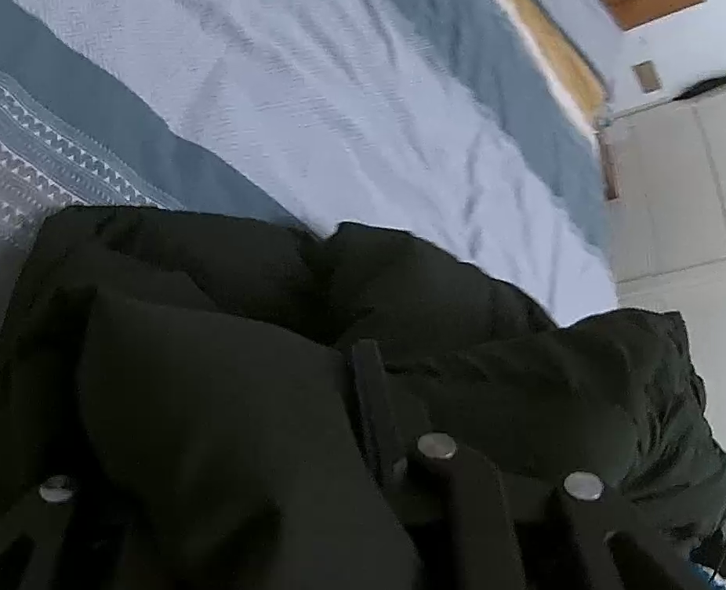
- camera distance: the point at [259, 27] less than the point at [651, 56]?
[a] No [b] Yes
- b
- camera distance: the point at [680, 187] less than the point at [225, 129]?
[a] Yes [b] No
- b
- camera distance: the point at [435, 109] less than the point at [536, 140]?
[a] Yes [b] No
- a
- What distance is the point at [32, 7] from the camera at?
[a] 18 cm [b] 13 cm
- a
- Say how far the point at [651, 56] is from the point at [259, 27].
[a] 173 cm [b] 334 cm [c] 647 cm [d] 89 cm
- a
